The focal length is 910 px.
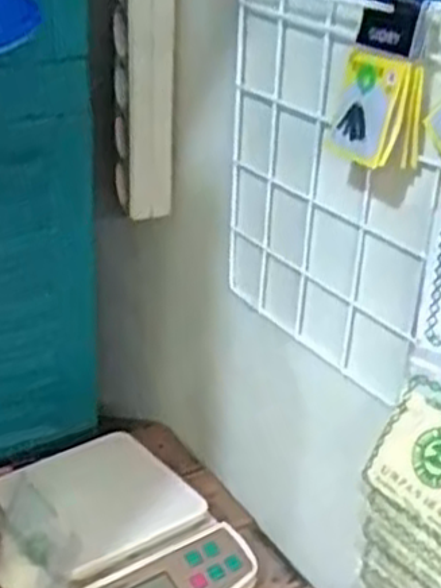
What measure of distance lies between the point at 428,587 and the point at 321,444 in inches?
9.60

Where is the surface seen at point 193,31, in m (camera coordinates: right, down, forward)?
(-0.021, -0.197, 0.718)

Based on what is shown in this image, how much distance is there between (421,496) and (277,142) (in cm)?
27.2

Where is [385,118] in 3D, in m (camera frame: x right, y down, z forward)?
(0.092, -0.098, 0.537)

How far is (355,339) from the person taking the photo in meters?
0.655

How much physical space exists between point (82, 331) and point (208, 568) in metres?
0.293

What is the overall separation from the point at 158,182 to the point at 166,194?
0.080 ft

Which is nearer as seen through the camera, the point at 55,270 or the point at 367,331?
the point at 367,331

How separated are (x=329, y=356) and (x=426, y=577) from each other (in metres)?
0.180

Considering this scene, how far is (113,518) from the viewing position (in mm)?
737

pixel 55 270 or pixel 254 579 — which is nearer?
pixel 254 579

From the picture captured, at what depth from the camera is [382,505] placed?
1.948 feet

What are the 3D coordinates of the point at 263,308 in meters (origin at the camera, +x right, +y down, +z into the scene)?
(0.034, 0.012, 0.733)

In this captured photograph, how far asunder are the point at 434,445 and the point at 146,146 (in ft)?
1.112

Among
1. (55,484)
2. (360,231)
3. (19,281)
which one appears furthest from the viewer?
(19,281)

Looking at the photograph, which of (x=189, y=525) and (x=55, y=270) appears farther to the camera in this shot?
(x=55, y=270)

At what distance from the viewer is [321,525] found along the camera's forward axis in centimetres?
82.3

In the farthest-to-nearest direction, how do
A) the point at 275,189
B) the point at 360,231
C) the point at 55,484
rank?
the point at 55,484 > the point at 275,189 > the point at 360,231

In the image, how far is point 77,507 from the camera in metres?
0.738

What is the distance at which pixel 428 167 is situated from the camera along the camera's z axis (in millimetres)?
555

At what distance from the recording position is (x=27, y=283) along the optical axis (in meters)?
0.868

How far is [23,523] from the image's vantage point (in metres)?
0.732

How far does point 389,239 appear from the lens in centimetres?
60.7
